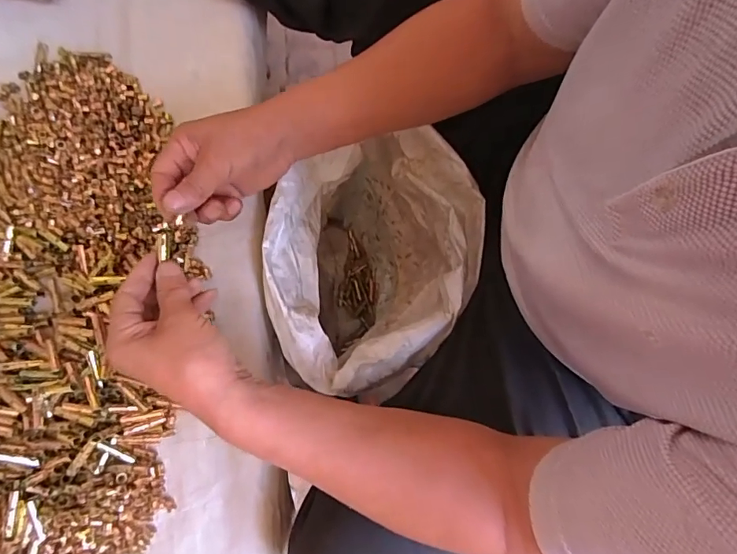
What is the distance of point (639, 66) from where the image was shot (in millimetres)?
275

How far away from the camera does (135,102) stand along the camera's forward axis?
1.667 ft

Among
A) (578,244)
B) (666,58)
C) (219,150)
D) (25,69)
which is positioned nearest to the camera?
(666,58)

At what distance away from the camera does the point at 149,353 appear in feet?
1.061

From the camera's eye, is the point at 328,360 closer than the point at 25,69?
Yes

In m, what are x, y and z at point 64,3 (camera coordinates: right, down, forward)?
(-0.358, -0.322, 0.525)

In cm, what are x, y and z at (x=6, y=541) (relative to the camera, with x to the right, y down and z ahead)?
(-33.5, 24.5, 41.5)

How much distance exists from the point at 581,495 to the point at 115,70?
0.608 meters

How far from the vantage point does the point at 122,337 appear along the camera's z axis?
331mm

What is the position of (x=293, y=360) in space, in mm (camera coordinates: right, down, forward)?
(-76, 84, 457)

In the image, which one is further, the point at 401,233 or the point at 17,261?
the point at 401,233

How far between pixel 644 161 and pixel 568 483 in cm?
19.6

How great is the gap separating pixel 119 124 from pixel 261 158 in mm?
220

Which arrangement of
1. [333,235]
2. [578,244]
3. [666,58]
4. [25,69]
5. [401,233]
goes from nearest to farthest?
1. [666,58]
2. [578,244]
3. [25,69]
4. [401,233]
5. [333,235]

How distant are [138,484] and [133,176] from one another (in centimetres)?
31.8

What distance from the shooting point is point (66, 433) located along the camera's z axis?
16.83 inches

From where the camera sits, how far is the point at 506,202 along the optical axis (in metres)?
0.461

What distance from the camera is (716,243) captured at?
8.88 inches

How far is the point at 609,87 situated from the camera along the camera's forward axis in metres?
0.304

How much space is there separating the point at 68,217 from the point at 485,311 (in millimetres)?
463

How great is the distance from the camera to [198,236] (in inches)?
19.01

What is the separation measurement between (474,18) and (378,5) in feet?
0.377

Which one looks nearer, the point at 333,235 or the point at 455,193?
the point at 455,193
